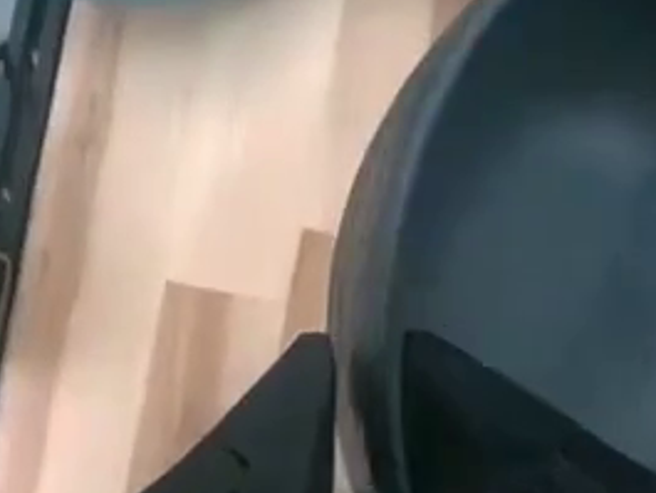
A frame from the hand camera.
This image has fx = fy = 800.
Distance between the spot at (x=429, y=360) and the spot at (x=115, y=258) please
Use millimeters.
204 millimeters.
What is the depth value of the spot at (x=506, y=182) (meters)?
0.145 meters.
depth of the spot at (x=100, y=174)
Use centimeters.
28.3 centimeters.
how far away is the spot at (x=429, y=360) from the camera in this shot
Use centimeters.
9.6 centimeters.
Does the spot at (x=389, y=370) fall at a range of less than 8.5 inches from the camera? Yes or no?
Yes.
